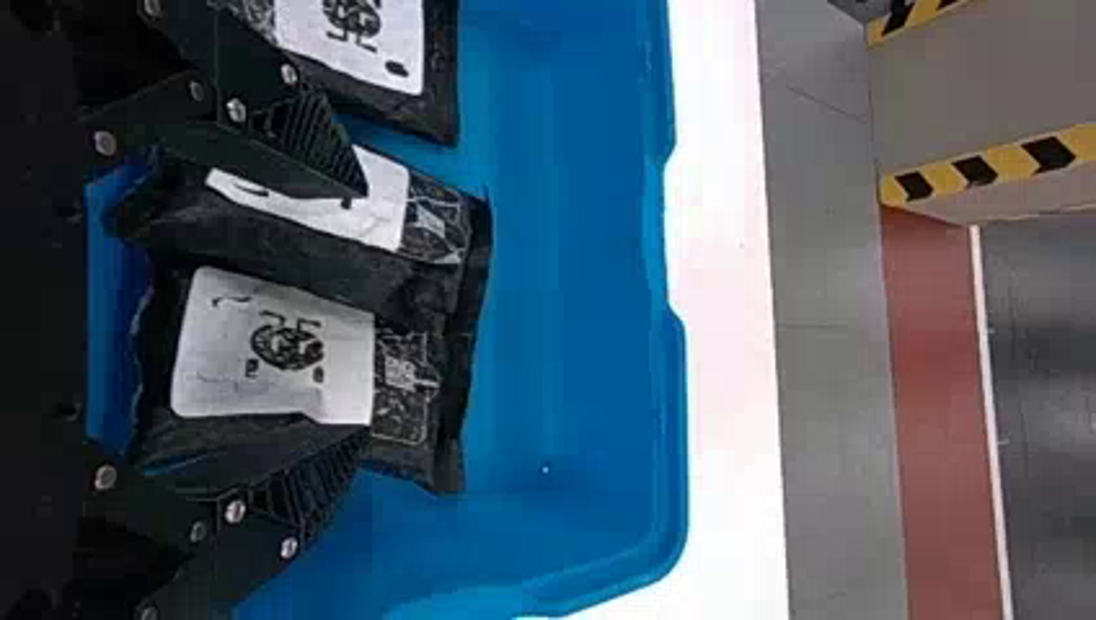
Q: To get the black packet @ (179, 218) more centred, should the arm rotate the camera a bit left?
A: yes
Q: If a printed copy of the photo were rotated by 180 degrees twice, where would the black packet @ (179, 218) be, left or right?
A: left
